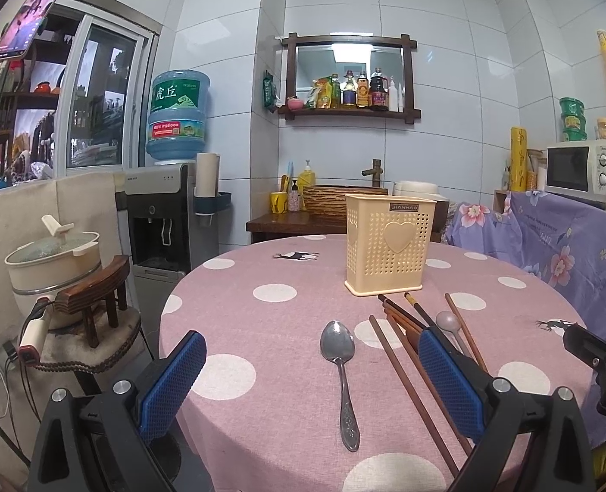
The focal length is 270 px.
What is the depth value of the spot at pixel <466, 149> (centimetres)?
Roughly 122.9 cm.
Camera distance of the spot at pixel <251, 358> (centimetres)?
Roughly 25.9 cm.
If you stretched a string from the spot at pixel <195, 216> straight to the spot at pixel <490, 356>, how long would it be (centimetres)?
Roughly 101.2 cm.
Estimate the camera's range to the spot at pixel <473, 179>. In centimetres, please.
Roughly 126.3 cm.
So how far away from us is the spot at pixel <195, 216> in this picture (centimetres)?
Roughly 97.5 cm.
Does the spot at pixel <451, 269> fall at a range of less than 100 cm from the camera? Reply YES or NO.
YES.
